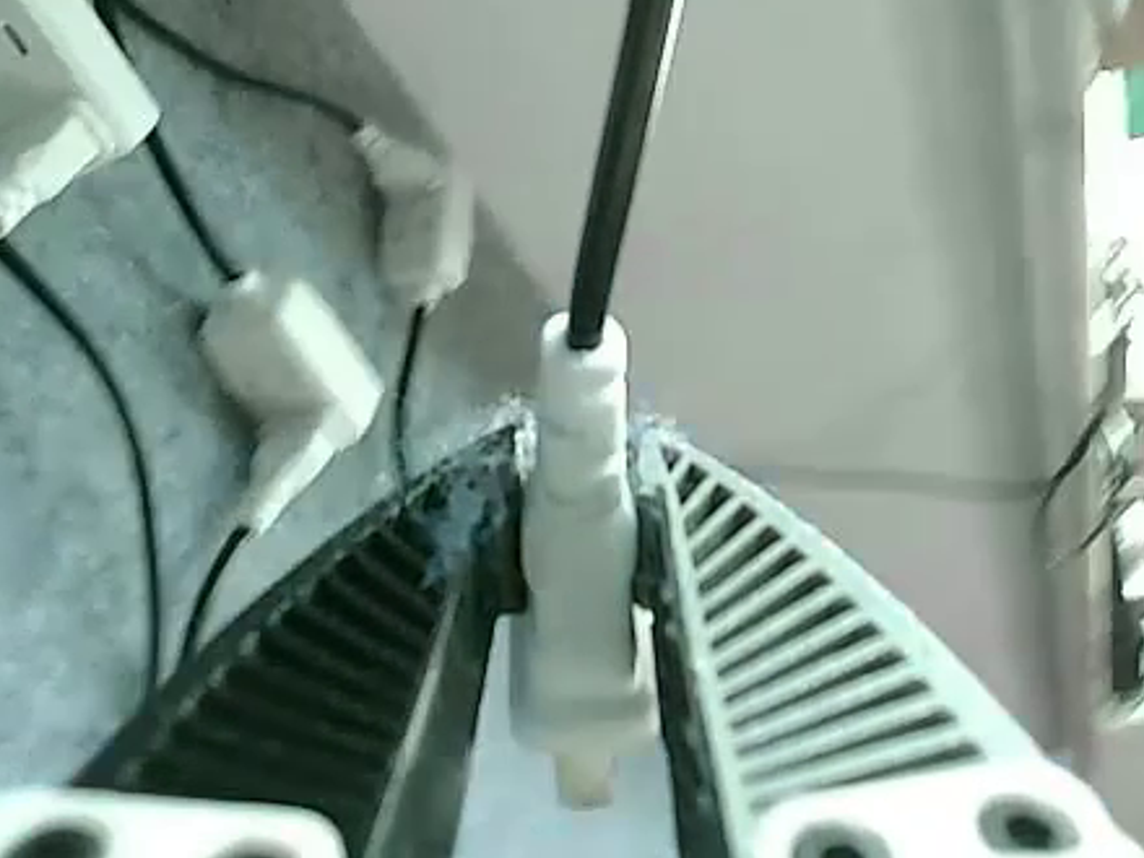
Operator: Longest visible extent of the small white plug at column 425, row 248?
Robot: 2.3 in
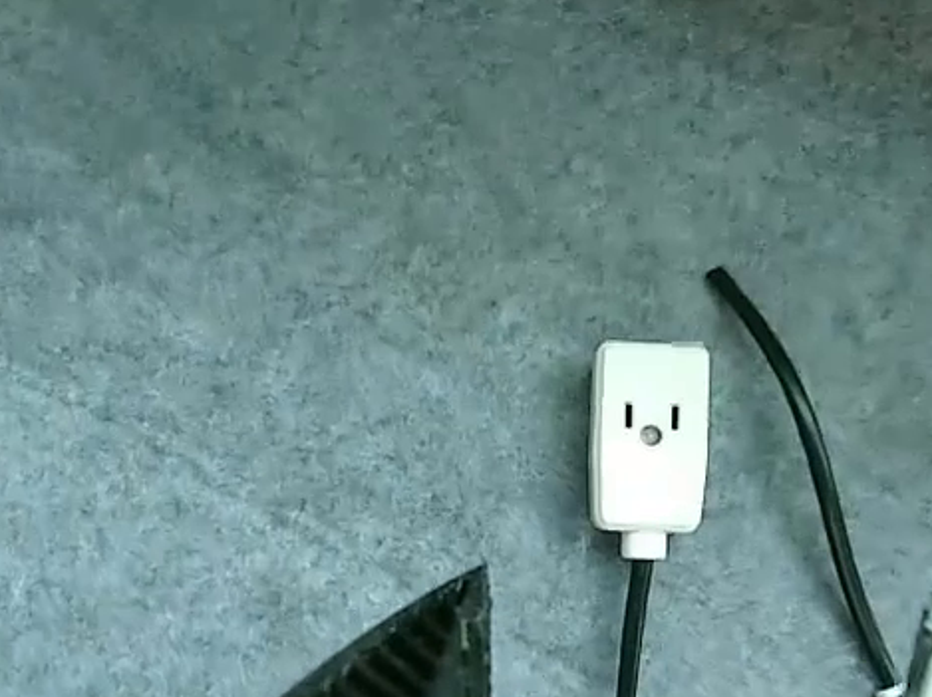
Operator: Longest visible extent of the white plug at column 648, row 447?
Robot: 2.2 in
